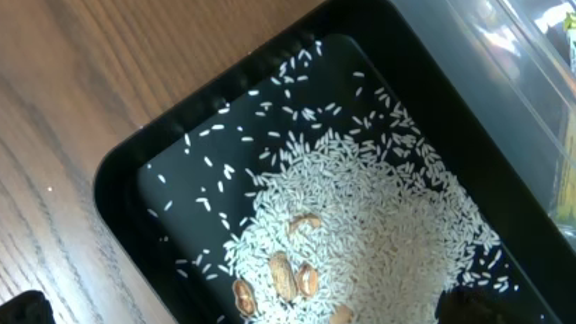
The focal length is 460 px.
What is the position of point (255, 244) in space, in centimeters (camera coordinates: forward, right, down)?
(26.1, -1.9, 4.7)

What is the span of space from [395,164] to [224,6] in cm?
14.0

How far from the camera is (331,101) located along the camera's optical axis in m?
0.277

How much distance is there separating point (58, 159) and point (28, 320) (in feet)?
0.603

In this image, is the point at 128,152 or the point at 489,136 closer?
the point at 128,152

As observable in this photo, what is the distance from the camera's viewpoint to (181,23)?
0.263 m

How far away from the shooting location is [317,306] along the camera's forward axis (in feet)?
0.869

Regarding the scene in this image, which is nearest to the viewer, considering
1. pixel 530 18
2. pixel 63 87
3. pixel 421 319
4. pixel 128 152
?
pixel 128 152

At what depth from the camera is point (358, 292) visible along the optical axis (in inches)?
10.52

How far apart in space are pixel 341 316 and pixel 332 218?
56 mm

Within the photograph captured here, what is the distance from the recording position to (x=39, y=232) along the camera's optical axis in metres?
0.239

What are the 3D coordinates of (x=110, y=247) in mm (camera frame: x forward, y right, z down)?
(246, -99, 48)

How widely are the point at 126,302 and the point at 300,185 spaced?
11.8cm

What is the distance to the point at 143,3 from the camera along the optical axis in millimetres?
259

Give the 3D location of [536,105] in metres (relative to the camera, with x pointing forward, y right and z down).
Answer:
(0.225, 0.116, -0.027)

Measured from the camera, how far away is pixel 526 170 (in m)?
0.249

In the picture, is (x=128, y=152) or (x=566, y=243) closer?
(x=128, y=152)

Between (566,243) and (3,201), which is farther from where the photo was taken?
(566,243)

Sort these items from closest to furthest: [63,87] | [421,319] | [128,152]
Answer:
1. [128,152]
2. [63,87]
3. [421,319]

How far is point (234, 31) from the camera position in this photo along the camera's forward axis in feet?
0.884

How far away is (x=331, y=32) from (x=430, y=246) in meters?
0.141

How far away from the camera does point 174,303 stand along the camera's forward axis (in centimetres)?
23.2

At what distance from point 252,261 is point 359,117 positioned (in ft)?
0.349
